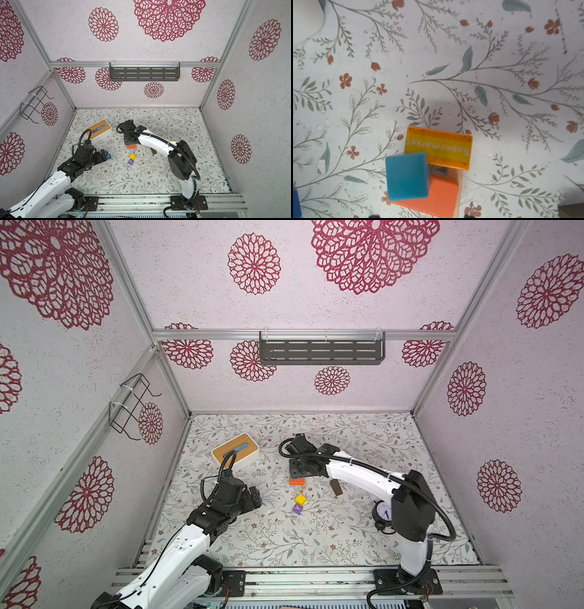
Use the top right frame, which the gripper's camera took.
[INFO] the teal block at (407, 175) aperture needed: 3.2 centimetres
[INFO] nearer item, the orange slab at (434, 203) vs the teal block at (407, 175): The teal block
